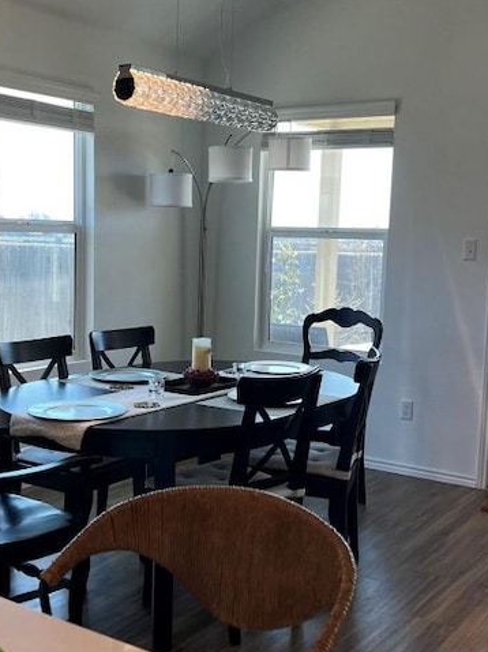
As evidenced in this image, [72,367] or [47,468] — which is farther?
[72,367]

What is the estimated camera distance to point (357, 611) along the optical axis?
320cm

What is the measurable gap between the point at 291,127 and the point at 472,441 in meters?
2.11

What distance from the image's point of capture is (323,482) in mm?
3355

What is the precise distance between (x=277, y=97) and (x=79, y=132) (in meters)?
1.26

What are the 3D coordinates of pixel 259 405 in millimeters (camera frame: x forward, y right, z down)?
(2778, 49, 253)

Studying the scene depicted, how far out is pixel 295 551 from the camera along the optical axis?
1.42 m

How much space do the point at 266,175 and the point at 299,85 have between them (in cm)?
58

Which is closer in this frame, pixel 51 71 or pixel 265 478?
pixel 265 478

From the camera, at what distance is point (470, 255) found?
4.71 m

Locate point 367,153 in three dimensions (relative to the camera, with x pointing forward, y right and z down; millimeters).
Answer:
(5067, 708, -992)

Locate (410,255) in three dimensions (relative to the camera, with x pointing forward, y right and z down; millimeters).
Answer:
(4889, 925, -389)

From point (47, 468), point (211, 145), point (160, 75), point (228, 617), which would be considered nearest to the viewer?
point (228, 617)

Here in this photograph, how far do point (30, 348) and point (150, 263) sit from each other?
174cm

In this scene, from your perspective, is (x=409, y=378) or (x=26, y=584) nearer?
(x=26, y=584)

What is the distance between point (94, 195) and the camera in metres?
4.80

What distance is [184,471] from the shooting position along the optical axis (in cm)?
338

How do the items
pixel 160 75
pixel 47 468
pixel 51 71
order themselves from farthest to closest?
pixel 51 71 > pixel 160 75 > pixel 47 468

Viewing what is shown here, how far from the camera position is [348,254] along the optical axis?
5.19 m

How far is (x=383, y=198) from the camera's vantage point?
16.5 ft

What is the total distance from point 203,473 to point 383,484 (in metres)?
1.71

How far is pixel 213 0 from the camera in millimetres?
5006

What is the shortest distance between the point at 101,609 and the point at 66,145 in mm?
2577
